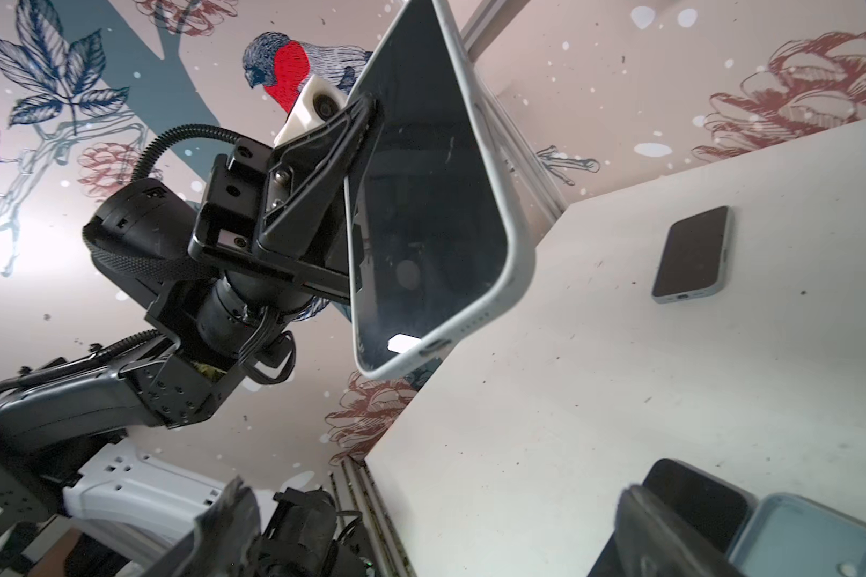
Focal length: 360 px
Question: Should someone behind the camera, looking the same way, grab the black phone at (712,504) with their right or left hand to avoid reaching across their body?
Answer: right

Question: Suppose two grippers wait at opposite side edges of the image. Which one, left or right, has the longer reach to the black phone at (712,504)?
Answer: left

